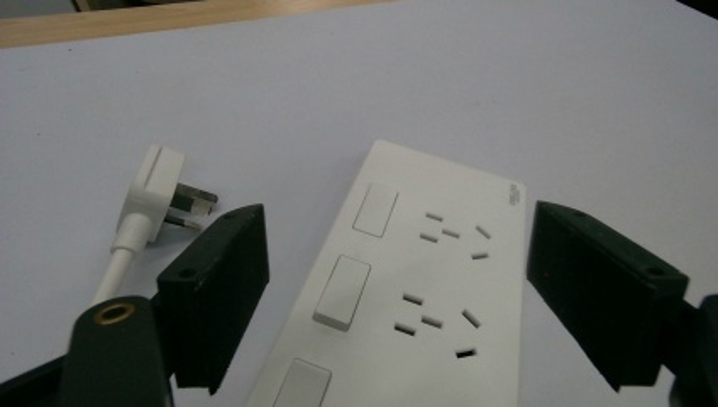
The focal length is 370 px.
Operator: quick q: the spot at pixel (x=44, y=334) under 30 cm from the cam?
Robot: yes
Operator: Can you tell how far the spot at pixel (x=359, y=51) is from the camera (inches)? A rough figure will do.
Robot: 12 in, roughly.
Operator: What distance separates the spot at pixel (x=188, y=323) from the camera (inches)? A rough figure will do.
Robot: The depth is 3 in.
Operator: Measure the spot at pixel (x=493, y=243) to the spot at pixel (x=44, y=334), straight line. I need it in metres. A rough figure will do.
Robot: Best guess: 0.19 m.
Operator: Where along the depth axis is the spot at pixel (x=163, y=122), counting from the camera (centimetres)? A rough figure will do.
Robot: Roughly 23 cm from the viewpoint.
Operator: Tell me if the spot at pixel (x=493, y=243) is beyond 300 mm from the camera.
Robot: no
